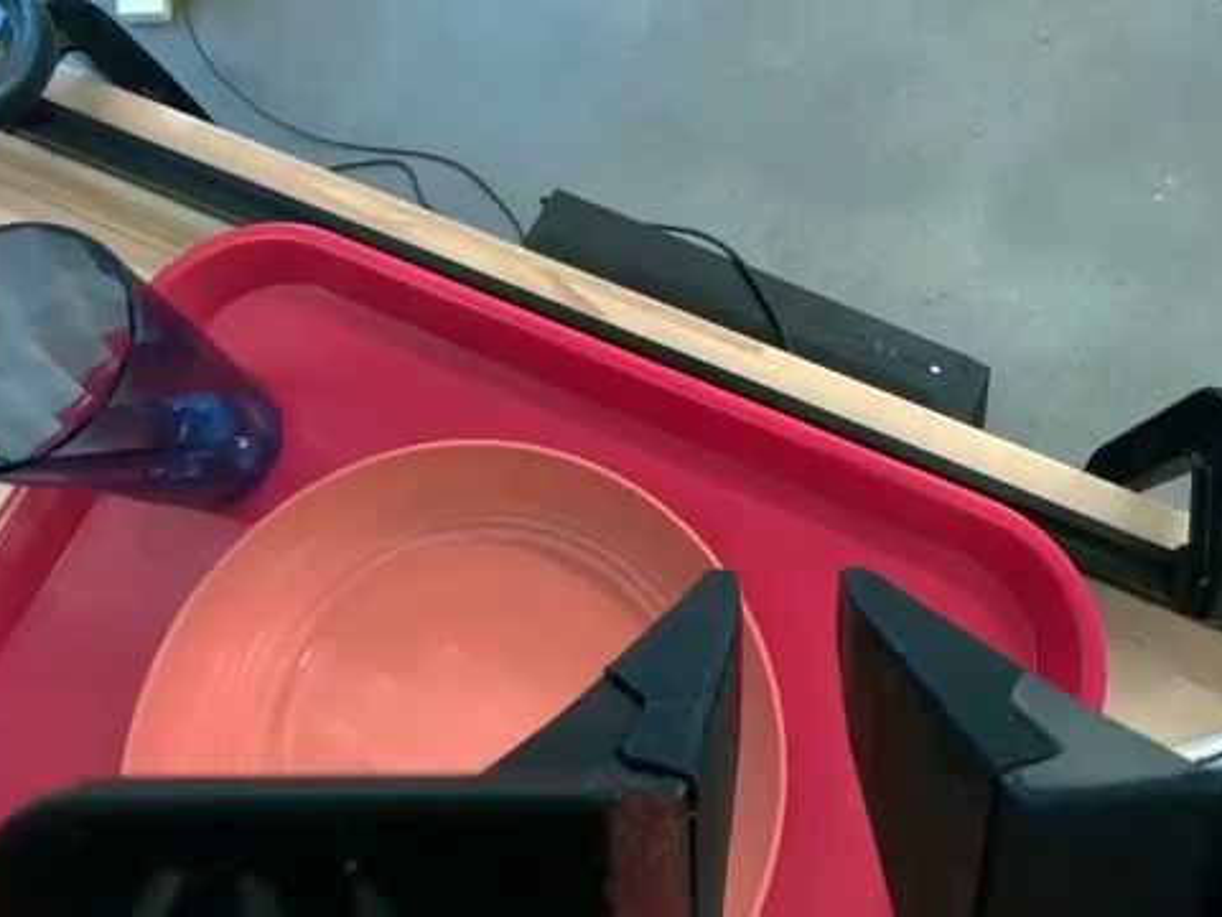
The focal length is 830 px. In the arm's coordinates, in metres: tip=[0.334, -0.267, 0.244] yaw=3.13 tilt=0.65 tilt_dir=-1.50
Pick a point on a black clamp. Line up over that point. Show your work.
Black clamp: at (1197, 441)
Spot straight below the gripper: (781, 673)
Offset right in the image: about 0.180 m
Offset up in the image: about 0.094 m
Image right, in the arm's axes = (cos(yaw), sin(yaw)) = (cos(3.13), sin(3.13)) = (-1.000, 0.012)
Image up, in the arm's axes = (-sin(yaw), cos(yaw)) = (-0.012, -1.000)
Move = offset right * image right + offset up * image up = 0.180 * (-1.000, 0.012) + 0.094 * (-0.012, -1.000) = (-0.181, -0.092) m
Goal = tip + move = (0.334, -0.267) + (-0.181, -0.092) = (0.153, -0.359) m
Distance to move = sqrt((-0.181)^2 + (-0.092)^2) = 0.203 m
Lined up to begin with (within 0.02 m)? 0.203 >= 0.02, so no
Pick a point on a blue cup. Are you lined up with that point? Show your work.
Blue cup: at (44, 352)
Spot straight below the gripper: (781, 673)
Offset right in the image: about -0.251 m
Offset up in the image: about 0.101 m
Image right, in the arm's axes = (cos(yaw), sin(yaw)) = (cos(3.13), sin(3.13)) = (-1.000, 0.012)
Image up, in the arm's axes = (-sin(yaw), cos(yaw)) = (-0.012, -1.000)
Move = offset right * image right + offset up * image up = -0.251 * (-1.000, 0.012) + 0.101 * (-0.012, -1.000) = (0.250, -0.104) m
Goal = tip + move = (0.334, -0.267) + (0.250, -0.104) = (0.584, -0.371) m
Distance to move = sqrt(0.250^2 + (-0.104)^2) = 0.271 m
Lined up (within 0.02 m)? 0.271 >= 0.02, so no
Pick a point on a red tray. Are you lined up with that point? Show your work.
Red tray: at (400, 360)
Spot straight below the gripper: (781, 673)
Offset right in the image: about -0.177 m
Offset up in the image: about 0.143 m
Image right, in the arm's axes = (cos(yaw), sin(yaw)) = (cos(3.13), sin(3.13)) = (-1.000, 0.012)
Image up, in the arm's axes = (-sin(yaw), cos(yaw)) = (-0.012, -1.000)
Move = offset right * image right + offset up * image up = -0.177 * (-1.000, 0.012) + 0.143 * (-0.012, -1.000) = (0.175, -0.145) m
Goal = tip + move = (0.334, -0.267) + (0.175, -0.145) = (0.509, -0.412) m
Distance to move = sqrt(0.175^2 + (-0.145)^2) = 0.227 m
Lined up (within 0.02 m)? 0.227 >= 0.02, so no
